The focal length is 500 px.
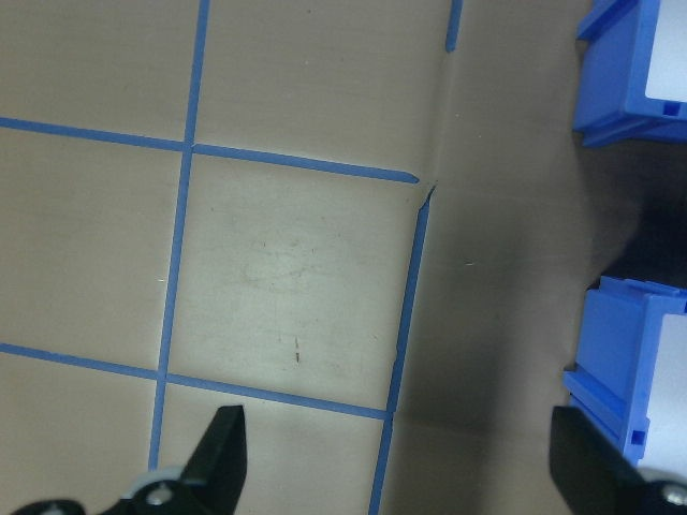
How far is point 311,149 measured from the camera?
0.481 m

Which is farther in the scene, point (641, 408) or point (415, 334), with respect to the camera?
point (415, 334)

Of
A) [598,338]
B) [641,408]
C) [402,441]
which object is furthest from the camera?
[402,441]

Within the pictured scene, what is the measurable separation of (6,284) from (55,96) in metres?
0.203

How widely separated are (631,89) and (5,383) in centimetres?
63.9

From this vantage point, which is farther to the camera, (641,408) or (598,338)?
(598,338)

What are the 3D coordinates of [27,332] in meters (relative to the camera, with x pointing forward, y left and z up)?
(0.524, 0.339, -0.078)

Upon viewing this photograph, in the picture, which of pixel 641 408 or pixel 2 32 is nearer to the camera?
pixel 641 408

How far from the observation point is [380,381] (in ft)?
1.620

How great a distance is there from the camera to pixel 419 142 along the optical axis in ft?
1.544

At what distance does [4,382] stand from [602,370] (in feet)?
1.948

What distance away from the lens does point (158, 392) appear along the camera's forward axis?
517 mm

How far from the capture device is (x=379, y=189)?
1.568ft

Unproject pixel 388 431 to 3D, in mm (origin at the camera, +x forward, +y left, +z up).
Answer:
(497, -40, -174)

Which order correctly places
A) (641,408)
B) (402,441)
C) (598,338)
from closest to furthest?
1. (641,408)
2. (598,338)
3. (402,441)

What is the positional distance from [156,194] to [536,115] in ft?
1.230

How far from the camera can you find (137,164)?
497 mm

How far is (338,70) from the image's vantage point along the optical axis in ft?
1.548

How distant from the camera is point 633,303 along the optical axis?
0.369 m

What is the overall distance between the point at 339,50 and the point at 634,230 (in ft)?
1.059

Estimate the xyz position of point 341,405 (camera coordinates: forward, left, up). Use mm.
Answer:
(500, 6, -148)

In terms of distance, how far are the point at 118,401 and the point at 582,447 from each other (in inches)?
20.12

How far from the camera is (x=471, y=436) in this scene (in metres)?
0.491
